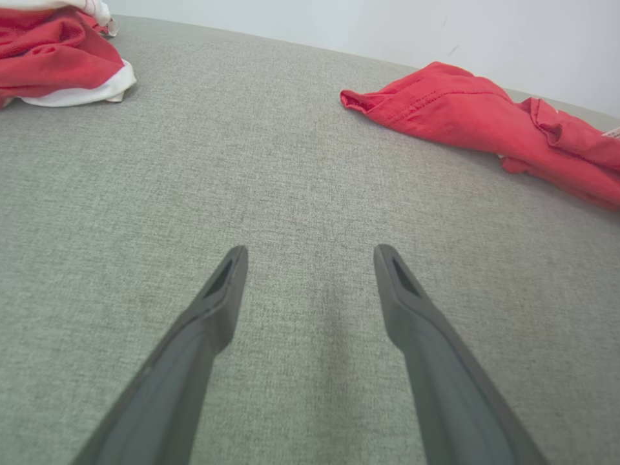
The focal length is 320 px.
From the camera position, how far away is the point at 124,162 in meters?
0.177

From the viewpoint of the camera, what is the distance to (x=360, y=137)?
0.224 m

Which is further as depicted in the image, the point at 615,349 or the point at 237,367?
the point at 615,349

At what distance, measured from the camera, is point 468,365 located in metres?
0.063

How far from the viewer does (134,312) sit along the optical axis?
5.10 inches

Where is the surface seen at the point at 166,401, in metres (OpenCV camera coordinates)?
(-0.028, 0.033, 0.059)

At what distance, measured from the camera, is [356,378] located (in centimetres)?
12.9

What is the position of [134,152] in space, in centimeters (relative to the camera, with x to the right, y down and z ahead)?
(-10.3, -4.7, 18.3)

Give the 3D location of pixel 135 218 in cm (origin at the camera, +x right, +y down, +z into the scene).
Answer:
(-8.8, -0.7, 15.6)

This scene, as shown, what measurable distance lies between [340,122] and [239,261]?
169mm

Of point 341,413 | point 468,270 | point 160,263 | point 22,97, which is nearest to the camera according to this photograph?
point 341,413

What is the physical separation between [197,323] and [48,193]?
14.2 cm

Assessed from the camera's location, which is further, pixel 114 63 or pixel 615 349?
pixel 114 63

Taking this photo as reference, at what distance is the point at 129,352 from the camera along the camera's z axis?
4.77 inches

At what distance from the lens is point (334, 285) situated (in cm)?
15.0

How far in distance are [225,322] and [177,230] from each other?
0.285 ft

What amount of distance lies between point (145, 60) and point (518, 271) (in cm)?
32.0

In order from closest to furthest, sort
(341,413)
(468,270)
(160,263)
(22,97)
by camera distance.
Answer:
(341,413) → (160,263) → (468,270) → (22,97)

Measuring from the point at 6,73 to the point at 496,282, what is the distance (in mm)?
302

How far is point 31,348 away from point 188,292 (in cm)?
6.3

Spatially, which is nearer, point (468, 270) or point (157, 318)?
point (157, 318)

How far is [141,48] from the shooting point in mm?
286

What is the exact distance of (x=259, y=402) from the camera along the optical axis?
0.118 metres
